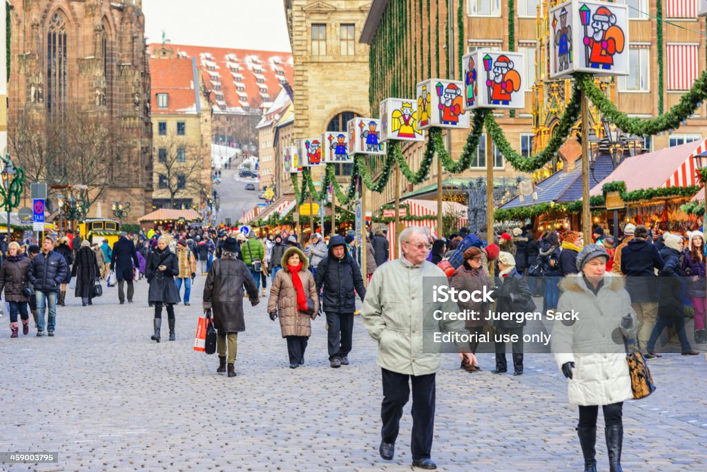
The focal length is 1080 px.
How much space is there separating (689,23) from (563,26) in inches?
1367

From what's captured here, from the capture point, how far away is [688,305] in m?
14.4

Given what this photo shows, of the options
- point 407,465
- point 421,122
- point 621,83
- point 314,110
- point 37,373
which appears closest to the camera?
point 407,465

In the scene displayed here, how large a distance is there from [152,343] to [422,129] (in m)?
7.38

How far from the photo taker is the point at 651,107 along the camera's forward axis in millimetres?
45500

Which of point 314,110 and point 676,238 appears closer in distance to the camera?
point 676,238

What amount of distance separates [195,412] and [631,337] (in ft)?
14.7

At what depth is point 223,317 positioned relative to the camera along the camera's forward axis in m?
12.9

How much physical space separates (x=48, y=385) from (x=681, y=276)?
26.3ft

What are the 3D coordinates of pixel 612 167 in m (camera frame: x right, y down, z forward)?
(6.50, -1.72, 27.17)

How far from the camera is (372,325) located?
24.6ft

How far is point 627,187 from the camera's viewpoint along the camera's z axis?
2156cm

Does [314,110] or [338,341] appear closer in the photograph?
[338,341]

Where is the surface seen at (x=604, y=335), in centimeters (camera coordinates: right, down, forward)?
(157, 62, 678)

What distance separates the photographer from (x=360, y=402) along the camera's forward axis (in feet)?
34.0

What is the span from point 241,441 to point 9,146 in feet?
241

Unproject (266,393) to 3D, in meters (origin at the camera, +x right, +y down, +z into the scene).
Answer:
(-0.90, 1.62, 11.13)

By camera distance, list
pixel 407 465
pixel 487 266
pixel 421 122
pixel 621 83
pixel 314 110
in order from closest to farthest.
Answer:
pixel 407 465 < pixel 487 266 < pixel 421 122 < pixel 621 83 < pixel 314 110

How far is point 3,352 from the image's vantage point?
15.6 metres

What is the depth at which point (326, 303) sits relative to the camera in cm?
1389

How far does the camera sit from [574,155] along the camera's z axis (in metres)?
33.0

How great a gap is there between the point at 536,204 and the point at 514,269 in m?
12.6

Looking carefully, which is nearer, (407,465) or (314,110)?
(407,465)
